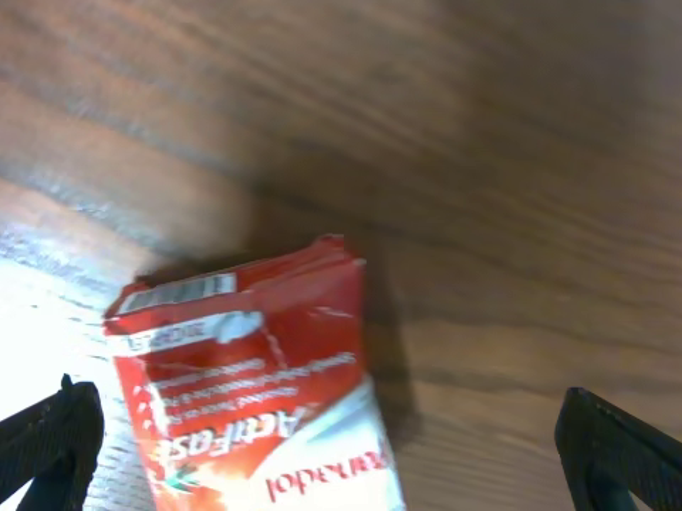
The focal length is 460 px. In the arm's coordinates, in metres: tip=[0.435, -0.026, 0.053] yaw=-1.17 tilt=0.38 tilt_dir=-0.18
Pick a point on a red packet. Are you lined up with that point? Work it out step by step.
Red packet: at (262, 383)
Where the gripper would land: (306, 374)
Gap right in the picture: about -0.011 m
Gap up in the picture: about -0.002 m
Picture right, in the arm's axes = (cos(yaw), sin(yaw)) = (cos(-1.17), sin(-1.17)) = (0.390, -0.921)
Picture up, in the arm's axes = (-sin(yaw), cos(yaw)) = (0.921, 0.390)
Move = gap right * picture right + gap up * picture up = -0.011 * (0.390, -0.921) + (-0.002) * (0.921, 0.390) = (-0.006, 0.009) m
New position = tip + move = (0.435, -0.026) + (-0.006, 0.009) = (0.429, -0.017) m
Distance to move = sqrt((-0.006)^2 + 0.009^2) = 0.011 m
Lined up (within 0.02 m)? 0.011 < 0.02, so yes
